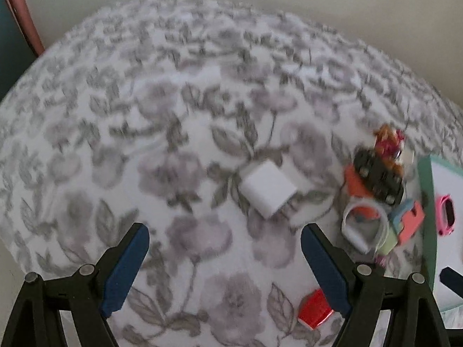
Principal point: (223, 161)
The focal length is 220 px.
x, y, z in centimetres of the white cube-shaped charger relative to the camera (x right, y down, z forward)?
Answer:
(4.2, 2.0, 19.8)
